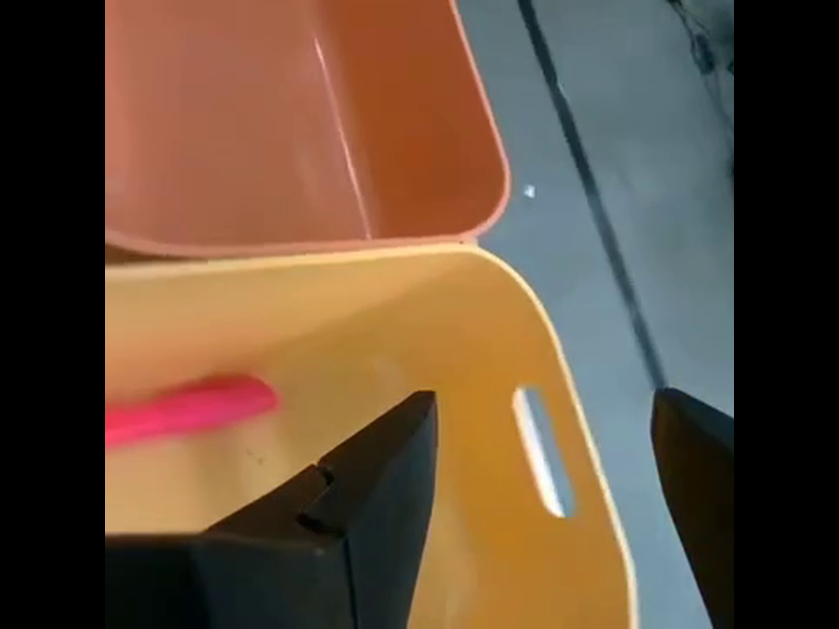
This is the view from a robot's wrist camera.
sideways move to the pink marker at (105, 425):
Left by 12.6 centimetres
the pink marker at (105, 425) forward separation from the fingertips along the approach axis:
4.8 centimetres
